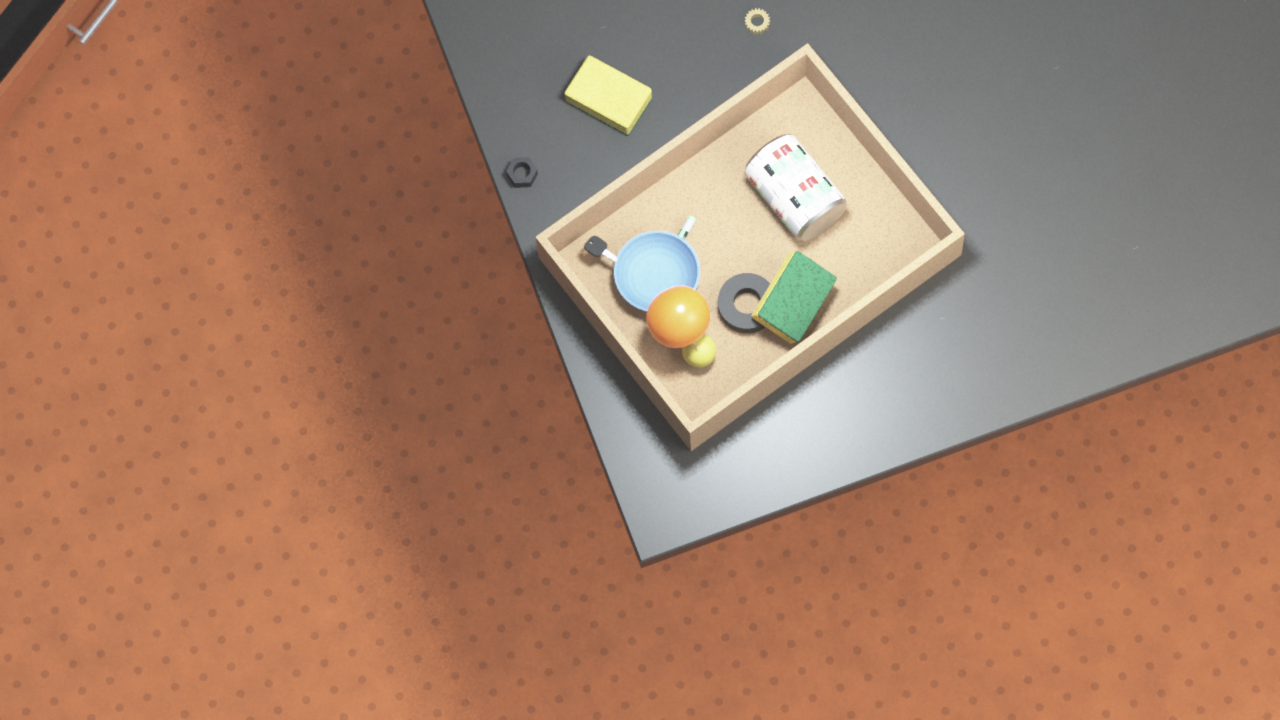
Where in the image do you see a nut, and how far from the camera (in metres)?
(518, 164), 4.884 metres

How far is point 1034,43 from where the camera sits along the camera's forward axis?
4.924 meters

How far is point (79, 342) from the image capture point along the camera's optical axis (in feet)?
18.361

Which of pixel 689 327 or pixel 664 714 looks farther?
pixel 664 714

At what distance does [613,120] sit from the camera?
15.998 ft

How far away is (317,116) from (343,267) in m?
0.226

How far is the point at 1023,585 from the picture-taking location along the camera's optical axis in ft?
17.902

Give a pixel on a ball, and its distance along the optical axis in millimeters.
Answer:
(701,353), 4775 millimeters

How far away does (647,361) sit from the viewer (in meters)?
4.813

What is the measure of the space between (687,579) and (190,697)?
0.679 metres

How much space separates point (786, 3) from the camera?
4948 mm

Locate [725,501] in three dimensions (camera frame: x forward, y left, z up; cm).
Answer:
(476.2, -9.9, -16.4)

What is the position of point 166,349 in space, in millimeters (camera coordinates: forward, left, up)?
(5590, 646, 14)

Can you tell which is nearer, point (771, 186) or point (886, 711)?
point (771, 186)

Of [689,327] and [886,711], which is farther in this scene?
[886,711]

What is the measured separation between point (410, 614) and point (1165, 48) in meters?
1.299

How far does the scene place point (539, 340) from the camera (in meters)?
5.579

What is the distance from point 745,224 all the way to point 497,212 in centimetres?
84.1

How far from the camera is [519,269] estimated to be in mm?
5611
